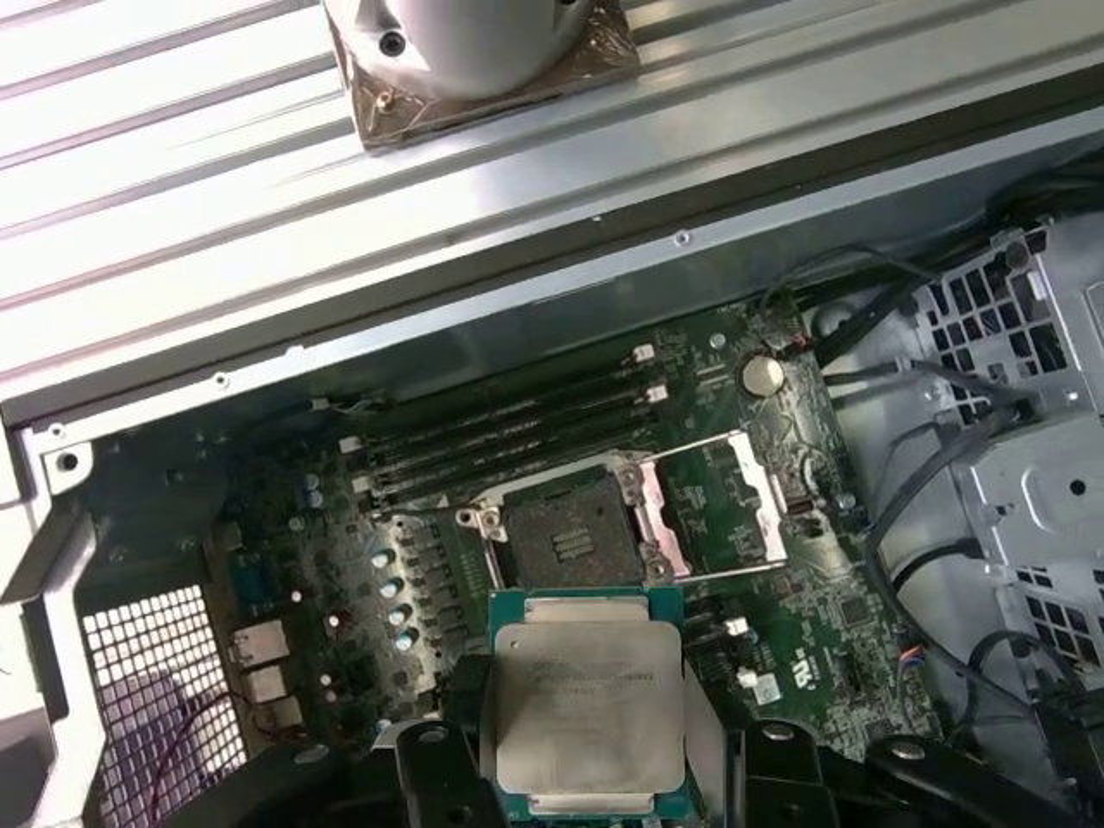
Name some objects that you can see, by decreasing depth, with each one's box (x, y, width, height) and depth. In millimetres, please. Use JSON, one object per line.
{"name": "black cable", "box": [823, 362, 79, 24], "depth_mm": 354}
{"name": "green motherboard", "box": [226, 300, 712, 457], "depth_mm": 339}
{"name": "black cable", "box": [892, 538, 91, 54], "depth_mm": 336}
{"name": "black cable", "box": [757, 245, 109, 67], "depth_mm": 329}
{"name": "black cable", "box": [950, 630, 135, 112], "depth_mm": 316}
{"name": "black cable", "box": [913, 361, 122, 46], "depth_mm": 296}

